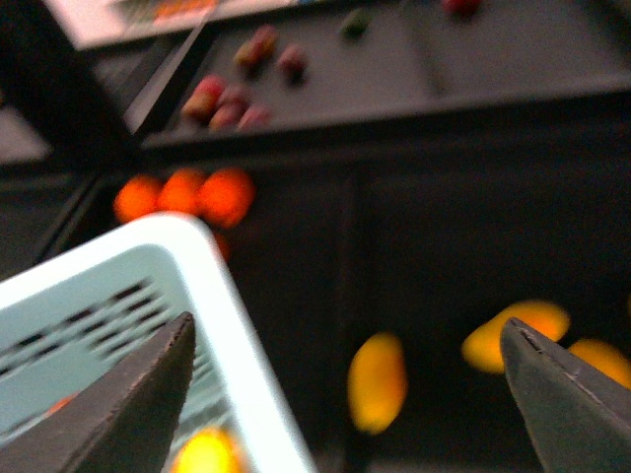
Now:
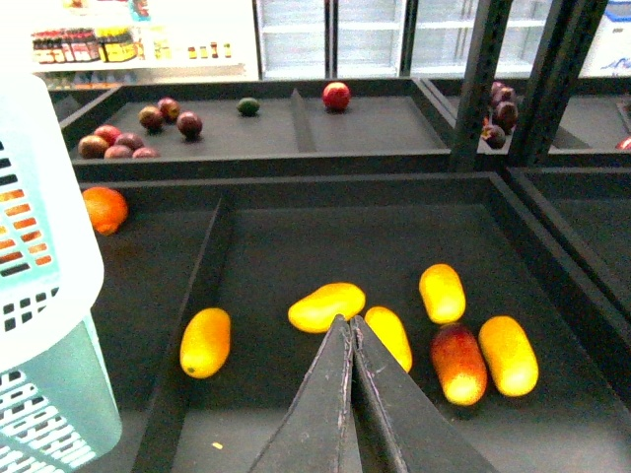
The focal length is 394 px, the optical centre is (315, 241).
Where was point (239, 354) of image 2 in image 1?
[412, 390]
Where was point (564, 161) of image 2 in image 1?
out of view
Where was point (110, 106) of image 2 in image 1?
[200, 49]
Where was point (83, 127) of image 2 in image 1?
[178, 83]
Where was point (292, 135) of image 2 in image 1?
[414, 63]
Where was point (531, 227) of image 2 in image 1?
out of view
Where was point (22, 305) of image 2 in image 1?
[206, 414]
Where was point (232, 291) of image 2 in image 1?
[386, 301]
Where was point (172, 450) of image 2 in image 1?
out of view
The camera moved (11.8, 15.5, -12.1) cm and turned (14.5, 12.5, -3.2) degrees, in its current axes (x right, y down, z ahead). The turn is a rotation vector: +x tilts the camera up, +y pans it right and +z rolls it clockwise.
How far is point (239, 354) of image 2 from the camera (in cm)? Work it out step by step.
In image 1: (412, 390)
Lens distortion: small
Without the rotation = (412, 390) rotated by (-14.5, -12.5, 3.2) degrees = (319, 516)
Shift in y = 516 - 354 = 162 px
Pixels from centre = 516 - 241 = 275 px
Depth = (focal length × move down - pixels from centre × move ahead) / shift = (394 × 15.5 - 275 × (-12.1)) / 162 = (6107 - (-3327.5)) / 162 = 9434.5 / 162 = 58.2 cm
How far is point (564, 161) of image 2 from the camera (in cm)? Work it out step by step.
In image 1: out of view, so can't triangulate
Depth by eye ≈ 92.7 cm
